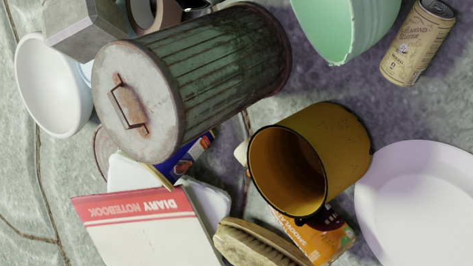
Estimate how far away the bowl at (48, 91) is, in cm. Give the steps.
Opposite edges: (26, 34), (75, 133)
Actual span ≈ 17.8 cm
Apparent span = √((75 − 26)² + (133 − 34)²) = 110 px
Focal length ≈ 620 px
Depth = focal length × actual span ÷ apparent span = 620 × 17.8 ÷ 110 = 100.3 cm
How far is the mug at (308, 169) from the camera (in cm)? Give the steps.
Opposite edges: (260, 195), (359, 118)
Actual span ≈ 13.4 cm
Apparent span = √((359 − 260)² + (195 − 118)²) = 125 px
Depth = focal length × actual span ÷ apparent span = 620 × 13.4 ÷ 125 = 66.5 cm
